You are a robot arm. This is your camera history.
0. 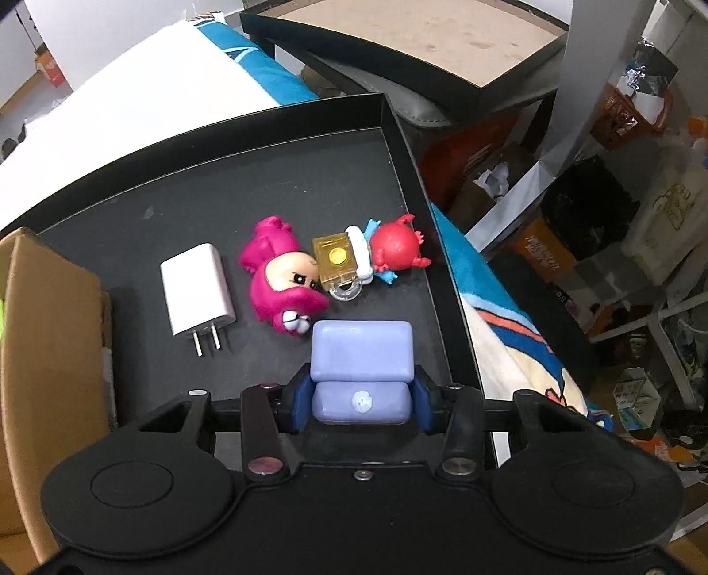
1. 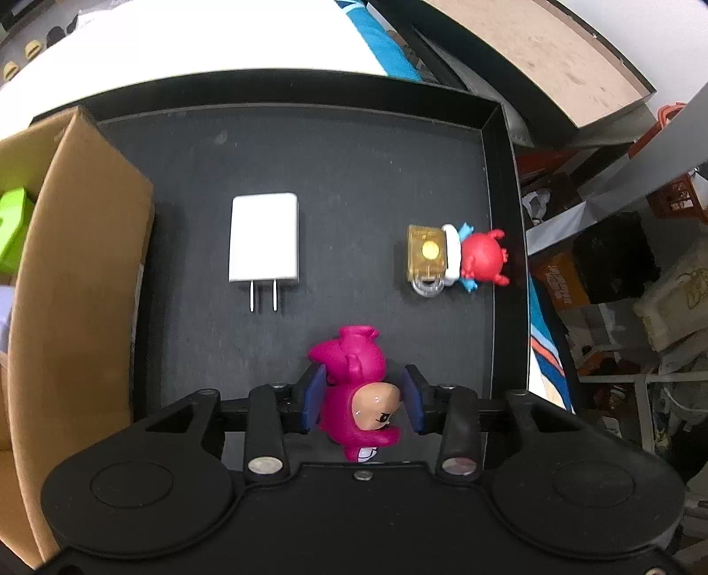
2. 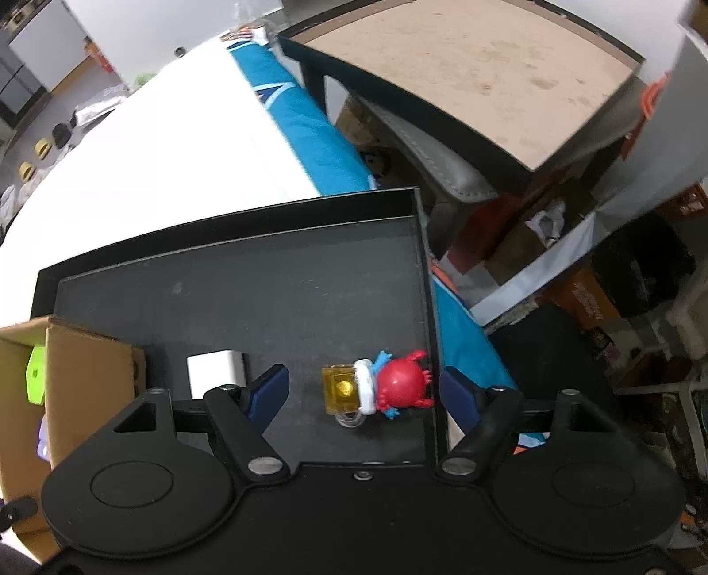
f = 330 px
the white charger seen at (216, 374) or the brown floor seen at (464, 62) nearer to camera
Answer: The white charger
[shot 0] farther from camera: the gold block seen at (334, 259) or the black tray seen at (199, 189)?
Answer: The black tray
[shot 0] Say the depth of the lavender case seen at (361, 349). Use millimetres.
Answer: 125 millimeters
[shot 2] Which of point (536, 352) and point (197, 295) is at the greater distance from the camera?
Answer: Point (536, 352)
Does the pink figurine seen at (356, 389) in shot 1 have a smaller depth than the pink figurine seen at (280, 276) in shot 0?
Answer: Yes
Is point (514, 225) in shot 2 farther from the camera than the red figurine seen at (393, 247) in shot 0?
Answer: Yes
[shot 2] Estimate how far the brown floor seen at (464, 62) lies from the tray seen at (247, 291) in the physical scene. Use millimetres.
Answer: 336 millimeters
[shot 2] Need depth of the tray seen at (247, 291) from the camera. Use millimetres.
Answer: 225 millimeters
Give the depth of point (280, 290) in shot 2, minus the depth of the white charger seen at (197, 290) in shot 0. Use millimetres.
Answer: 52 millimeters
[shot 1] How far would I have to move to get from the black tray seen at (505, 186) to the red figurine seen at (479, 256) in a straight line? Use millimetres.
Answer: 57 millimeters
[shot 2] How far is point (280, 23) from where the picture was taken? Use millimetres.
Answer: 1003 millimeters
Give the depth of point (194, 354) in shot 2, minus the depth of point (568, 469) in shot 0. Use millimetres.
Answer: 170 millimeters
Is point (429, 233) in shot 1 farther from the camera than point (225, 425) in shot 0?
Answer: Yes
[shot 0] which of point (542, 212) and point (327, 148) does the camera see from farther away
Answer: Point (542, 212)
